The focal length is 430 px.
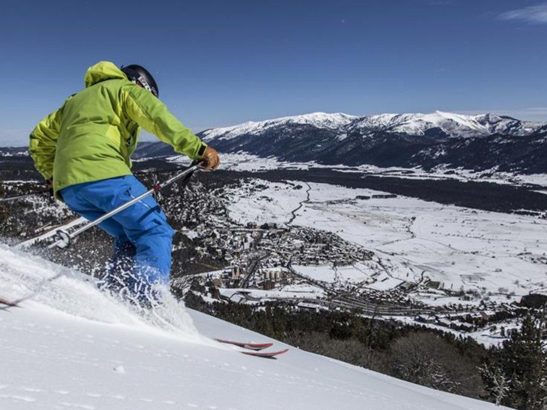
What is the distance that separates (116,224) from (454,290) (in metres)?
71.6

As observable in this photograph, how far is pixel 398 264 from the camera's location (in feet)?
262

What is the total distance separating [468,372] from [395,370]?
461cm

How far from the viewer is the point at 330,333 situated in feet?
95.3

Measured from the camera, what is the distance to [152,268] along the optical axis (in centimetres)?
361

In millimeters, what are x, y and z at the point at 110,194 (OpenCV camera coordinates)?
(-1376, -93, 3537)

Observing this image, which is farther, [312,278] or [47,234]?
[312,278]

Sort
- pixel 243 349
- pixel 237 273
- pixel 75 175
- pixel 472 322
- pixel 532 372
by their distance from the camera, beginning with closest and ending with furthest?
pixel 75 175 → pixel 243 349 → pixel 532 372 → pixel 472 322 → pixel 237 273

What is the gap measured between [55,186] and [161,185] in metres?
1.14

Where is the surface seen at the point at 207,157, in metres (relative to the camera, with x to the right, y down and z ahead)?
(-0.59, -0.43, 3.76)

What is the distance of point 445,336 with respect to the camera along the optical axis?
34659 millimetres

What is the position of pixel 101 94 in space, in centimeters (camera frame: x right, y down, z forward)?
(-144, -92, 348)

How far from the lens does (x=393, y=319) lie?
47.9m

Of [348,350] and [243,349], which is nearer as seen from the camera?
[243,349]

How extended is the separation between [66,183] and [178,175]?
4.04 ft

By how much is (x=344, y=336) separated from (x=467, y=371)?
7.22m

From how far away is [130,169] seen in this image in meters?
3.81

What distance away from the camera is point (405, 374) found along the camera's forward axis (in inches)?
920

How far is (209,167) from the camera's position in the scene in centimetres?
384

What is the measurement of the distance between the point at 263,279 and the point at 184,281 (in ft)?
86.1

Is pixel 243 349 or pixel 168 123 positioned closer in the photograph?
pixel 168 123

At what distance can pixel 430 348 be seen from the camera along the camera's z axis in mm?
26288

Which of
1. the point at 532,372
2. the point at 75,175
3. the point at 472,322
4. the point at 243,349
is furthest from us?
the point at 472,322
